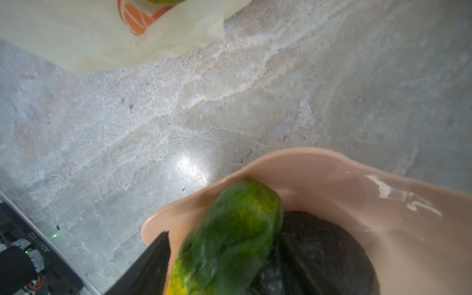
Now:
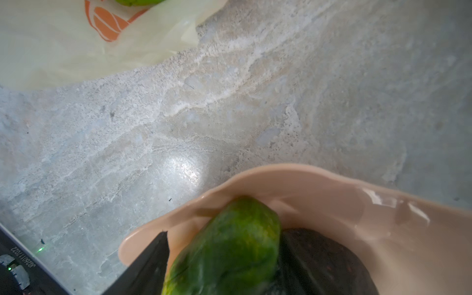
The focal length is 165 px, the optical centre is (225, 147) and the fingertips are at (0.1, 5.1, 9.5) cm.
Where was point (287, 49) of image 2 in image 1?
[303, 45]
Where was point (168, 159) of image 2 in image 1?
[182, 150]
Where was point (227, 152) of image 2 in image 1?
[241, 144]
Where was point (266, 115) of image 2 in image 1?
[280, 109]
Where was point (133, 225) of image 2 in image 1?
[146, 213]
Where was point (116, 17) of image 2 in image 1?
[142, 13]
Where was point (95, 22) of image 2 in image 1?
[125, 16]
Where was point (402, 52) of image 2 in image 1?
[415, 50]
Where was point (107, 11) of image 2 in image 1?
[135, 8]
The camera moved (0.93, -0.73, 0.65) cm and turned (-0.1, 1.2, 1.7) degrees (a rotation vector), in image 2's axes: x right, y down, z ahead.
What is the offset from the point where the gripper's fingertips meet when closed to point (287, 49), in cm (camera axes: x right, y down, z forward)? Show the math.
Same point in image 1: (303, 45)
Lens distortion: small
Without the rotation = (303, 45) rotated by (0.1, -1.2, -1.7) degrees = (296, 43)
Disparity in x = 296 - 287 = 9 px, too small to triangulate
Estimated depth ≈ 11.8 cm
Right of the camera ≈ 4.5 cm
Down from the camera ≈ -6.6 cm
From the fingertips = (right, down, depth) - fingertips = (4.5, -6.6, 11.8) - (0.1, 5.1, 9.5) = (4.4, -11.7, 2.3) cm
Is that point where the fingertips would close? no
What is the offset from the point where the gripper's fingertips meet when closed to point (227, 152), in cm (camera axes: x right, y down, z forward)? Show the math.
Same point in image 1: (241, 144)
Lens distortion: small
Without the rotation = (241, 144) rotated by (0.1, -1.2, -1.7) degrees = (237, 143)
Disparity in x = 237 - 227 = 10 px
Pixels from centre = 237 - 225 = 12 px
Depth = (focal length × move right - pixels from centre × move ahead) / disparity = (165 × 0.93 - 12 × 0.65) / 10 = (153.45 - 7.8) / 10 = 145.65 / 10 = 14.6 cm
Right of the camera = (x - centre x) × depth / focal length = (227 - 225) × 14.6 / 165 = 0.2 cm
Down from the camera = (y - centre y) × depth / focal length = (152 - 147) × 14.6 / 165 = 0.4 cm
From the fingertips = (right, down, depth) - fingertips = (0.2, 0.4, 14.6) - (0.1, 5.1, 9.5) = (0.1, -4.7, 5.1) cm
Is that point where the fingertips would close? no
